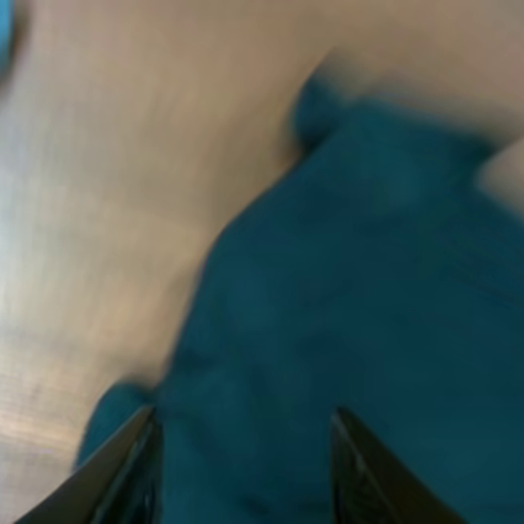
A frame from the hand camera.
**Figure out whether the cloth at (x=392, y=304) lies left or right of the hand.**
Right.

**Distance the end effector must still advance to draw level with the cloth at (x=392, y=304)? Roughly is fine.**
Approximately 194 millimetres.

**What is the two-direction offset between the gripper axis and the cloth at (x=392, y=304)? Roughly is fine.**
Right: 94 millimetres, then down: 88 millimetres.

